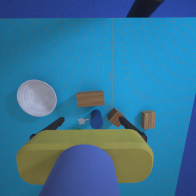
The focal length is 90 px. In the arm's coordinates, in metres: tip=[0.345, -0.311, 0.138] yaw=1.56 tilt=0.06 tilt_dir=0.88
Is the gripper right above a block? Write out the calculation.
Block: at (90, 99)
Spot straight below the gripper: (92, 99)
Offset right in the picture ≈ -0.005 m
Offset up in the picture ≈ 0.002 m
Picture right, in the arm's axes = (cos(yaw), sin(yaw)) = (cos(1.56), sin(1.56)) = (0.011, 1.000)
Picture up, in the arm's axes = (-sin(yaw), cos(yaw)) = (-1.000, 0.011)
Move = offset right × picture right + offset up × picture up = -0.005 × (0.011, 1.000) + 0.002 × (-1.000, 0.011) = (-0.002, -0.005) m
New position = tip + move = (0.345, -0.311) + (-0.002, -0.005) = (0.343, -0.316) m
Length of the move = √((-0.002)² + (-0.005)²) = 0.005 m
Lined up (within 0.02 m)? 0.005 < 0.02, so yes
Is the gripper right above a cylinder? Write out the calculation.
Cylinder: at (96, 119)
Spot straight below the gripper: (92, 99)
Offset right in the picture ≈ 0.013 m
Offset up in the picture ≈ -0.068 m
Picture right, in the arm's axes = (cos(yaw), sin(yaw)) = (cos(1.56), sin(1.56)) = (0.011, 1.000)
Picture up, in the arm's axes = (-sin(yaw), cos(yaw)) = (-1.000, 0.011)
Move = offset right × picture right + offset up × picture up = 0.013 × (0.011, 1.000) + (-0.068) × (-1.000, 0.011) = (0.068, 0.012) m
New position = tip + move = (0.345, -0.311) + (0.068, 0.012) = (0.413, -0.299) m
Length of the move = √(0.068² + 0.012²) = 0.069 m
Lined up (within 0.02 m)? 0.069 ≥ 0.02, so no
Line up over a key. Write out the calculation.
Key: at (82, 120)
Spot straight below the gripper: (92, 99)
Offset right in the picture ≈ -0.045 m
Offset up in the picture ≈ -0.107 m
Picture right, in the arm's axes = (cos(yaw), sin(yaw)) = (cos(1.56), sin(1.56)) = (0.011, 1.000)
Picture up, in the arm's axes = (-sin(yaw), cos(yaw)) = (-1.000, 0.011)
Move = offset right × picture right + offset up × picture up = -0.045 × (0.011, 1.000) + (-0.107) × (-1.000, 0.011) = (0.107, -0.046) m
New position = tip + move = (0.345, -0.311) + (0.107, -0.046) = (0.452, -0.357) m
Length of the move = √(0.107² + (-0.046)²) = 0.116 m
Lined up before the move (within 0.02 m)? 0.116 ≥ 0.02, so no
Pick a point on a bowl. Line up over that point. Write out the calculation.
Bowl: at (37, 98)
Spot straight below the gripper: (92, 99)
Offset right in the picture ≈ -0.216 m
Offset up in the picture ≈ -0.003 m
Picture right, in the arm's axes = (cos(yaw), sin(yaw)) = (cos(1.56), sin(1.56)) = (0.011, 1.000)
Picture up, in the arm's axes = (-sin(yaw), cos(yaw)) = (-1.000, 0.011)
Move = offset right × picture right + offset up × picture up = -0.216 × (0.011, 1.000) + (-0.003) × (-1.000, 0.011) = (0.001, -0.216) m
New position = tip + move = (0.345, -0.311) + (0.001, -0.216) = (0.346, -0.527) m
Length of the move = √(0.001² + (-0.216)²) = 0.216 m
Lined up before the move (within 0.02 m)? 0.216 ≥ 0.02, so no
